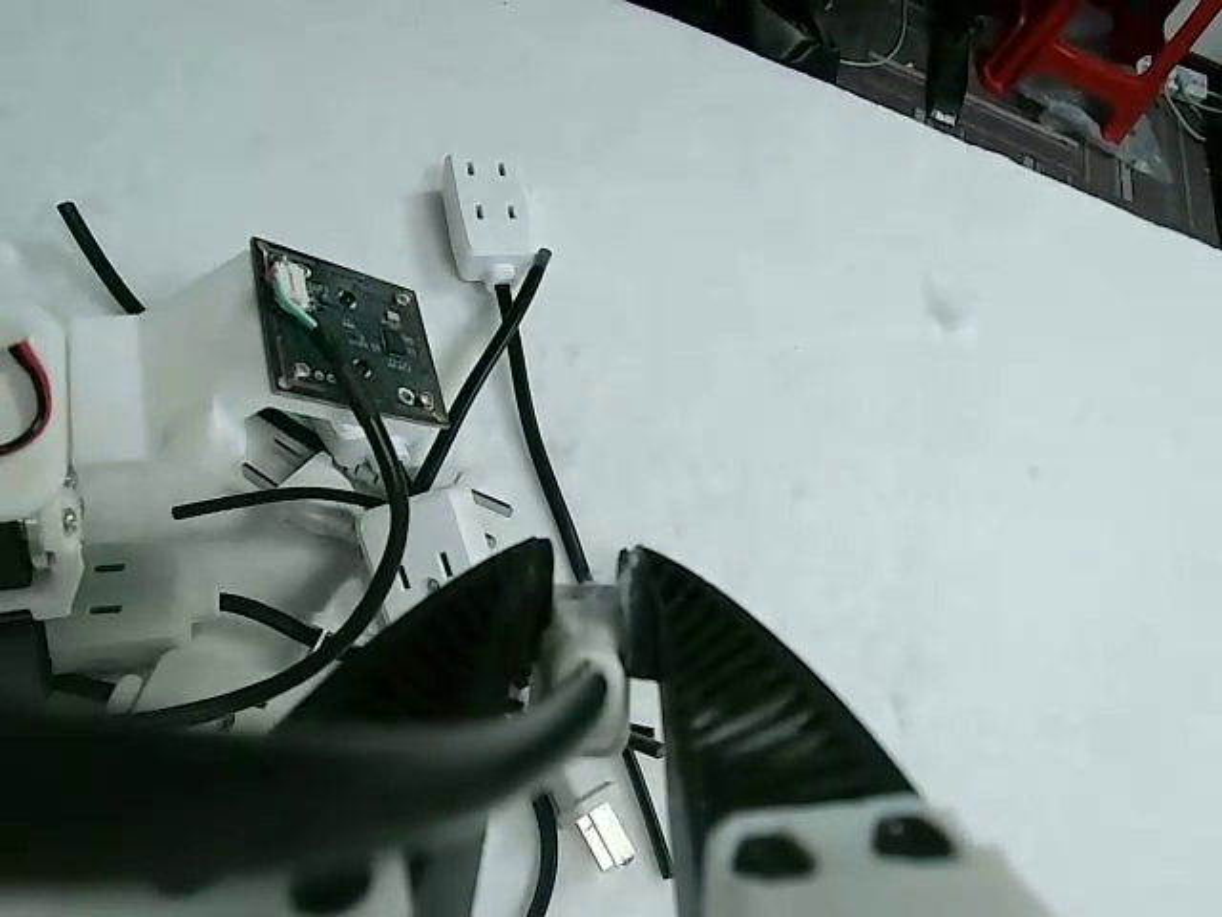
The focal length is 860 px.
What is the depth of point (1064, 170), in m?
1.740
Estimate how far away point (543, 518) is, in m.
0.287
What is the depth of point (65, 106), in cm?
32.1
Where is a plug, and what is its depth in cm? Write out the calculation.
Location: (485, 199)
Endpoints: (447, 225), (530, 213)
Span in the image = √((530 − 447)² + (225 − 213)²) = 84 px
Physical span ≈ 3.2 cm
Depth = focal length × physical span / span in the image = 860 × 3.2 / 84 = 32.8 cm
